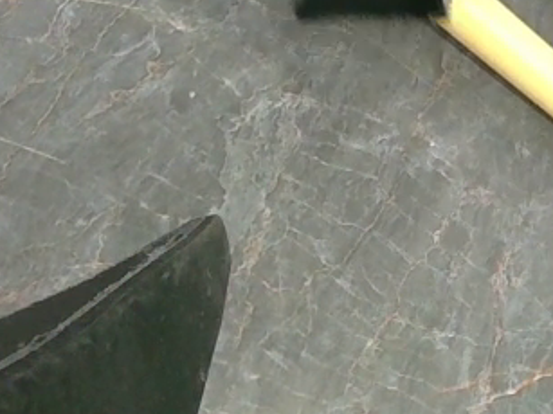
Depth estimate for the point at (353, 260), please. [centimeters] Approximately 38.1 centimeters.
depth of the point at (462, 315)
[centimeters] Approximately 38.4 centimeters.
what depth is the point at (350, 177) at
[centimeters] Approximately 39.8 centimeters.
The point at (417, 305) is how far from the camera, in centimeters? Approximately 38.0 centimeters.
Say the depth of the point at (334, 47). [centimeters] Approximately 42.7 centimeters.
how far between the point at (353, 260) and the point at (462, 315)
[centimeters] Approximately 6.2 centimeters.
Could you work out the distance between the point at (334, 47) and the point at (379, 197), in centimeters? Approximately 9.0 centimeters.
